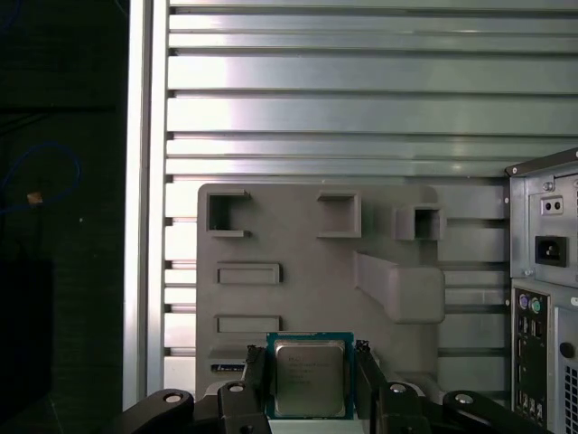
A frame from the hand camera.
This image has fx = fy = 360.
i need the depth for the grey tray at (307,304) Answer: roughly 32.1 centimetres
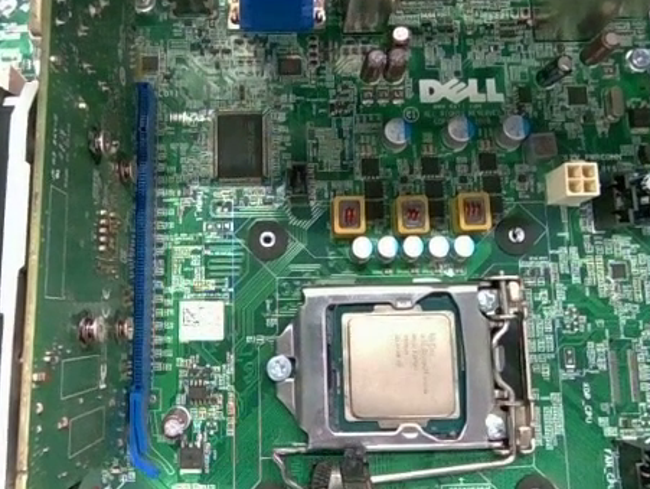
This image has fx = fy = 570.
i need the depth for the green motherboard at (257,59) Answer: roughly 17.8 centimetres
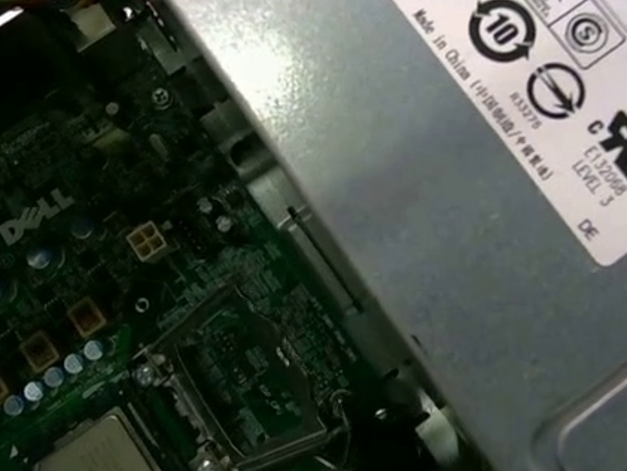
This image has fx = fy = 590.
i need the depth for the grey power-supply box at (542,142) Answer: roughly 5.7 centimetres
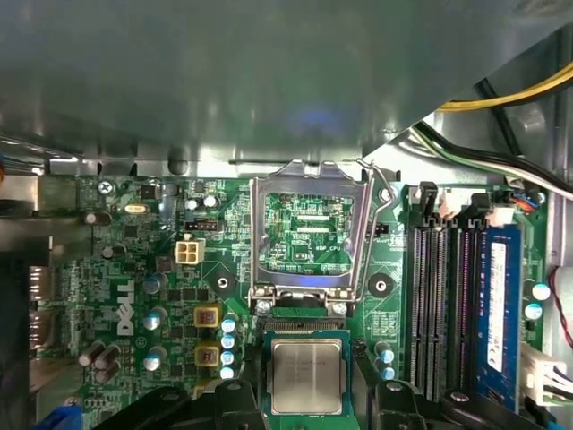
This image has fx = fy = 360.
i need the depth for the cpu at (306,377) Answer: roughly 14.7 centimetres
